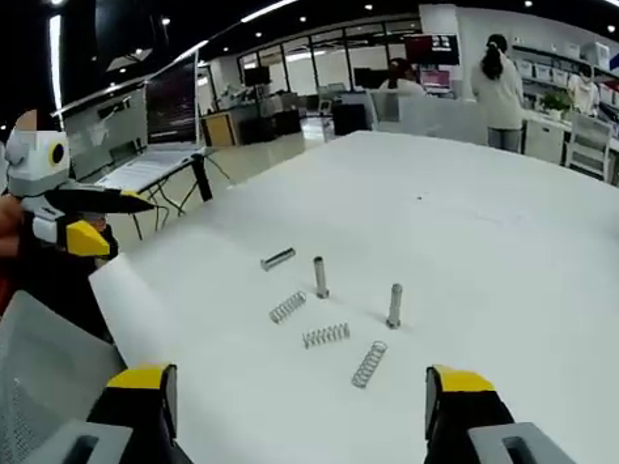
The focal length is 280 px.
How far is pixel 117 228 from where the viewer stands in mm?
2549

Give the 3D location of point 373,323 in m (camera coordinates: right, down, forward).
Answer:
(0.075, 0.105, 0.303)

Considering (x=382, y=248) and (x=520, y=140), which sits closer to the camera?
(x=382, y=248)

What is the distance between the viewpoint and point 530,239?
15.01 inches

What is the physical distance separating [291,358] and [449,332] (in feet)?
0.591

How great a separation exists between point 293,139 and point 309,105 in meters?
1.391

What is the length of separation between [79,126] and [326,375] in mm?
6513

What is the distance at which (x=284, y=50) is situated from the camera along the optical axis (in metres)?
5.184

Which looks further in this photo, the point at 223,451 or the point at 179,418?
the point at 179,418

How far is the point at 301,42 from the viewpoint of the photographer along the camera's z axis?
16.685ft

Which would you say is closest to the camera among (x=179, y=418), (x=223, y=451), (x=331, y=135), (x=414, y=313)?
(x=223, y=451)

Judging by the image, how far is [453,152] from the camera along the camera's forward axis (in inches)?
32.66

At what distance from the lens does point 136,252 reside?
20.95 inches

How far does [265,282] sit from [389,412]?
0.248 meters

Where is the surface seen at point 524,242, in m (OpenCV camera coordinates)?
(0.377, 0.011, 0.379)

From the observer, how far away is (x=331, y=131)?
4.912 meters

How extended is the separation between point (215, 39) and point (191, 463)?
677.1 centimetres

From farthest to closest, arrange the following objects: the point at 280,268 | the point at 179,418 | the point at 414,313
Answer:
the point at 280,268 > the point at 414,313 > the point at 179,418

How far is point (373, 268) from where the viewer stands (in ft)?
1.266

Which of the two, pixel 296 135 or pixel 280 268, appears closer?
pixel 280 268

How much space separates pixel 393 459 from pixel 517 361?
0.561ft

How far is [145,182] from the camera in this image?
19.91 inches

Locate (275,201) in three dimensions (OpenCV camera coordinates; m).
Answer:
(-0.078, -0.070, 0.634)
